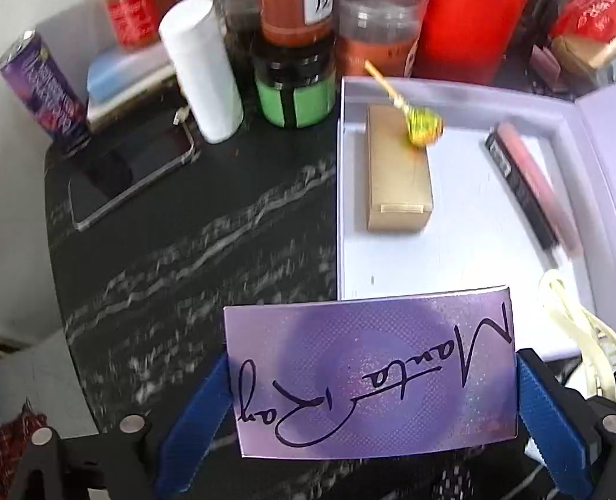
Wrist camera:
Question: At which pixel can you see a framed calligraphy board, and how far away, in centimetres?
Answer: The camera can't see the framed calligraphy board from here.

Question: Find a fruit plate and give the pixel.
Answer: I can't answer that: there isn't a fruit plate in the photo.

